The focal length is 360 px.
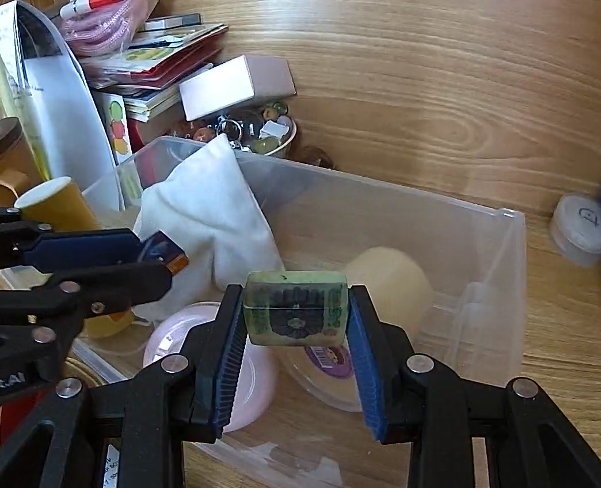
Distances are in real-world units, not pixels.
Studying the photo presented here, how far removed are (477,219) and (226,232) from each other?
0.141 m

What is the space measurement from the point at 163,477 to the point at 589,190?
0.356 metres

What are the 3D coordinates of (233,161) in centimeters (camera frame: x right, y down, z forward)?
(-4.3, -5.2, 21.9)

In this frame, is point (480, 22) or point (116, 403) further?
point (480, 22)

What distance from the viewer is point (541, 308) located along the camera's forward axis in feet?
0.689

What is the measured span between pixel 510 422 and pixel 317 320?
0.069m

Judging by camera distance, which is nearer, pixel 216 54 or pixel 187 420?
pixel 187 420

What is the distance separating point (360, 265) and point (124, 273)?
0.108 m

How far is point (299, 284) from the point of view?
0.113 metres

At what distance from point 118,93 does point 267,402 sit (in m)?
0.265

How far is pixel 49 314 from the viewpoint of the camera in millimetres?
91

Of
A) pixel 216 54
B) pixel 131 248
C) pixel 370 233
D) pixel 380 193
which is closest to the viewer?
pixel 131 248

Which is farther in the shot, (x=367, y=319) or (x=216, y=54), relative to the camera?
(x=216, y=54)

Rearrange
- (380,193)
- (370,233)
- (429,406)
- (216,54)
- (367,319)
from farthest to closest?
(216,54) → (370,233) → (380,193) → (367,319) → (429,406)

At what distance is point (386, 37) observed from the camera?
9.54 inches

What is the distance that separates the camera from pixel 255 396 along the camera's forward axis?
0.483 ft

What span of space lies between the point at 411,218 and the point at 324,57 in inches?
6.64

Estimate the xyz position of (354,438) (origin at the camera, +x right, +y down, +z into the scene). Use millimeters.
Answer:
(28, 101, 163)

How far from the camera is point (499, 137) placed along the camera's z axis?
25.6cm

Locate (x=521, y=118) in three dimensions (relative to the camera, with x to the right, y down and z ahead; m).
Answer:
(0.183, -0.098, 0.237)

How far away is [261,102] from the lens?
0.893 feet

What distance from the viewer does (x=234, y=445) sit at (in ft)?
0.531

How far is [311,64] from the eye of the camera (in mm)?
282
